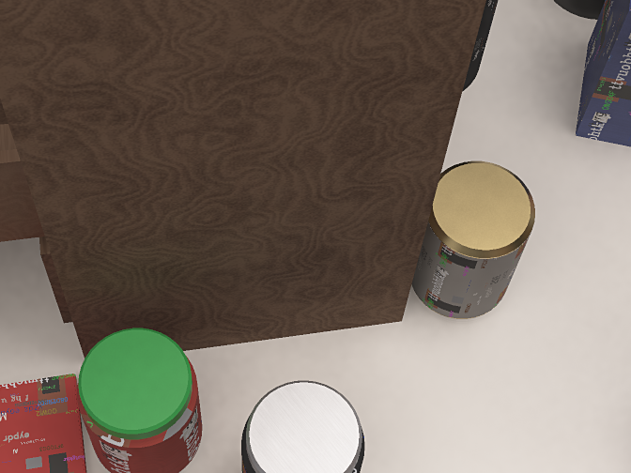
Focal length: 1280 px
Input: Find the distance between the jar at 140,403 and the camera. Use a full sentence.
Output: The camera is separated from the jar at 140,403 by 30.8 inches.
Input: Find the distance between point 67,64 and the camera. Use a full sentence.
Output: The camera is separated from point 67,64 by 22.9 inches.
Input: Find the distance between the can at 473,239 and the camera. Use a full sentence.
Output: The camera is separated from the can at 473,239 by 33.0 inches.
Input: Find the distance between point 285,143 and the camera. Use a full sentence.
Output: The camera is separated from point 285,143 by 26.7 inches.
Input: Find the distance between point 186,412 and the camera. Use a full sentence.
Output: The camera is separated from point 186,412 by 31.5 inches.
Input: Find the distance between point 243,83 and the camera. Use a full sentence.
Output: The camera is separated from point 243,83 by 24.4 inches.
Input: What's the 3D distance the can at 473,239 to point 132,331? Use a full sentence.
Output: The actual distance between the can at 473,239 and point 132,331 is close to 9.0 inches.
